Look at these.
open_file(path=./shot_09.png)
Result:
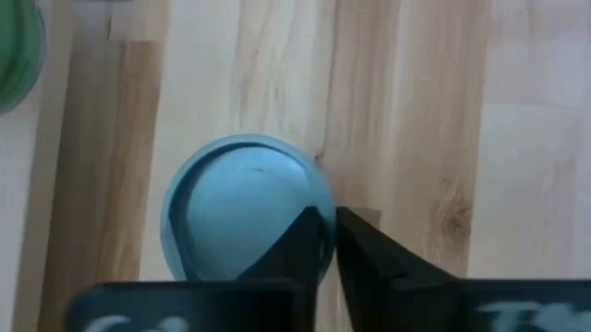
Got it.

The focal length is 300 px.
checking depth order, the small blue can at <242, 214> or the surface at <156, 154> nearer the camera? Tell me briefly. The nearer one is the small blue can at <242, 214>.
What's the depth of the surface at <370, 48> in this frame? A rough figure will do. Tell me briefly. Roughly 15cm from the viewpoint.
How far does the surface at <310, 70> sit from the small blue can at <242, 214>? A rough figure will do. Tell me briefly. Roughly 9cm in a straight line.
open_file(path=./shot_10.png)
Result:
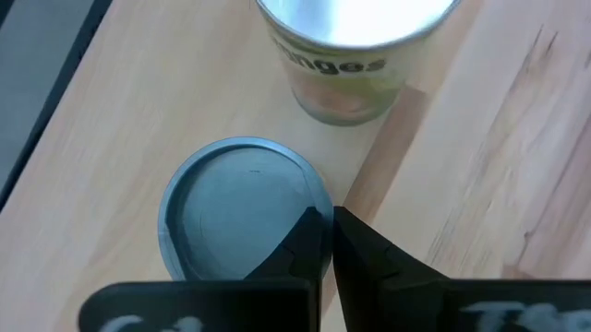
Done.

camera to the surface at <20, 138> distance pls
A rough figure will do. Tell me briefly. Roughly 20cm from the viewpoint.
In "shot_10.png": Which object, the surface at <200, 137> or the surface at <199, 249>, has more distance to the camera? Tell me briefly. Probably the surface at <200, 137>.
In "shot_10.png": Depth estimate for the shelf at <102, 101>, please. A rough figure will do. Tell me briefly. It's roughly 19cm from the lens.
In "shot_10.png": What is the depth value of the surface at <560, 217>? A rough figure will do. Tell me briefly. It's about 20cm away.
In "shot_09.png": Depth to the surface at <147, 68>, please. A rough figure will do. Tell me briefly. The surface at <147, 68> sits about 17cm away.
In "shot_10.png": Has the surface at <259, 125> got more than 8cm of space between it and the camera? yes
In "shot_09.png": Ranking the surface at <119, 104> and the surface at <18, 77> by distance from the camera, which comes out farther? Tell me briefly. The surface at <119, 104> lies farther out.
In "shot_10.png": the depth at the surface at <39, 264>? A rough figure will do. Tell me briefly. Around 19cm.
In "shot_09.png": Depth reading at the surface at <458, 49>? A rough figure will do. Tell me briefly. That's 15cm.
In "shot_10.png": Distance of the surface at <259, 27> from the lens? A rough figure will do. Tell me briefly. Approximately 18cm.
